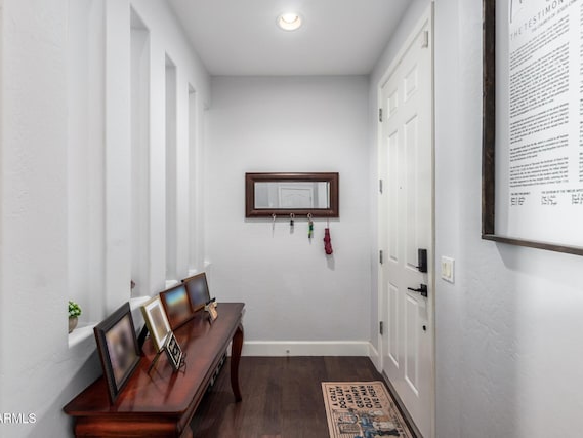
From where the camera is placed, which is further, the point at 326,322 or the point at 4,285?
the point at 326,322

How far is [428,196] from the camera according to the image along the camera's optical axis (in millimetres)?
1921

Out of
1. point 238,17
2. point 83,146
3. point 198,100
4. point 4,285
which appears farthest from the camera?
point 198,100

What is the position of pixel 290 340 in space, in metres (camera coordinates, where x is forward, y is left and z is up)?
(3.32, 0.01, -1.11)

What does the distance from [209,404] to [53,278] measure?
67.5 inches

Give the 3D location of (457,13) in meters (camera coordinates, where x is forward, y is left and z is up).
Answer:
(1.53, -0.70, 0.86)

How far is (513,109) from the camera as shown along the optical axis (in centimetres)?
111

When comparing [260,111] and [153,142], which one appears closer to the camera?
[153,142]

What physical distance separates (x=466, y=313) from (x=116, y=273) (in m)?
1.45

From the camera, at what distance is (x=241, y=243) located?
330 cm

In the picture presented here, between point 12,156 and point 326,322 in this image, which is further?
point 326,322

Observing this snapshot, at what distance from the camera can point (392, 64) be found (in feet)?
8.21

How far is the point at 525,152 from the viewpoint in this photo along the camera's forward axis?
1060mm

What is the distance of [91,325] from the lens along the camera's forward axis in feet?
4.60

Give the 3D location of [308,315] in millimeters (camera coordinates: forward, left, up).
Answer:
(3313, -159, -880)

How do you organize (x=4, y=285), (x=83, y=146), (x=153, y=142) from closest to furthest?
(x=4, y=285) → (x=83, y=146) → (x=153, y=142)

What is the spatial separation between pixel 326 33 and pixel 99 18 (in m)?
1.59

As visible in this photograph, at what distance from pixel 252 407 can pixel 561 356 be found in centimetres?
198

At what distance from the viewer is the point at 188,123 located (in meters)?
2.63

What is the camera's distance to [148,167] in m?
1.87

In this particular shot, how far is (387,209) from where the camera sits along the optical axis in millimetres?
2741

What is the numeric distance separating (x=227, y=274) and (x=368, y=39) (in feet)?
7.34

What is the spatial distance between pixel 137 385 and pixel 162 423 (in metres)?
0.22
